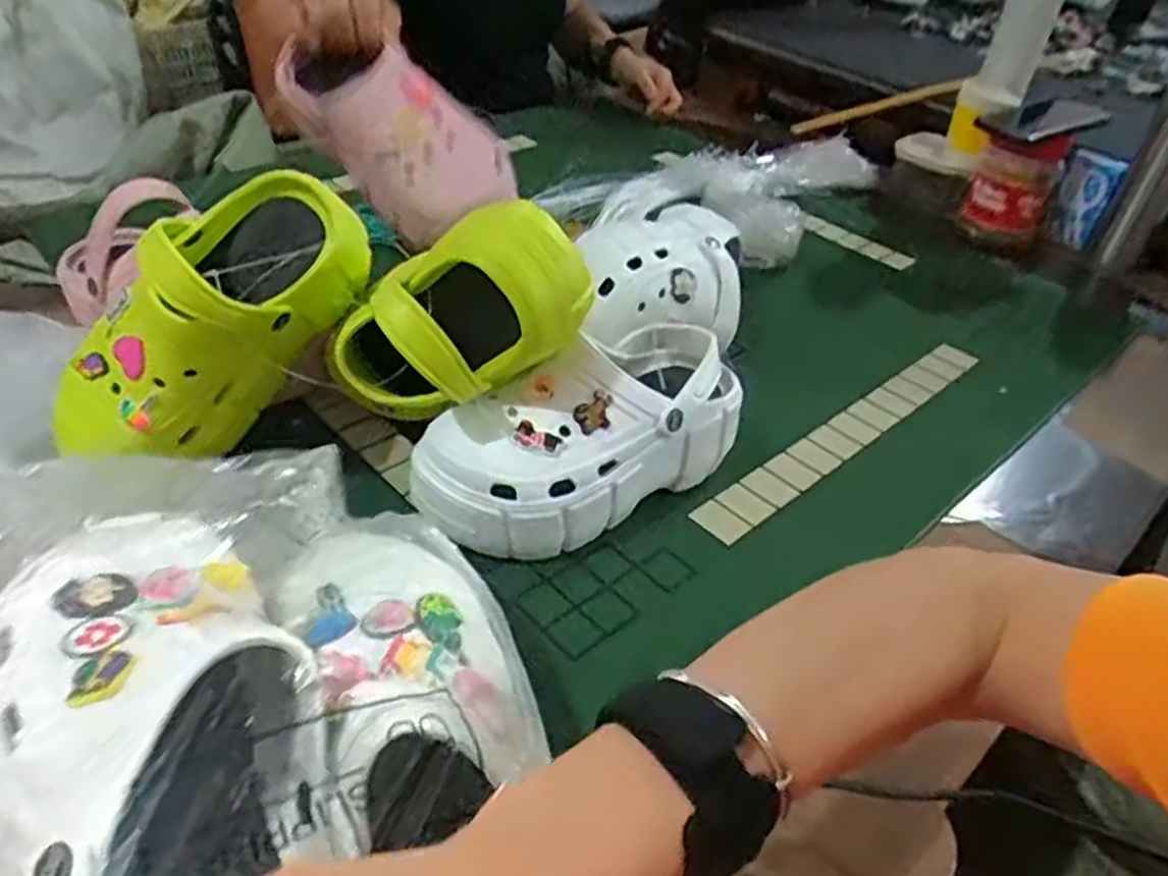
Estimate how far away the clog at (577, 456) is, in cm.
56.7
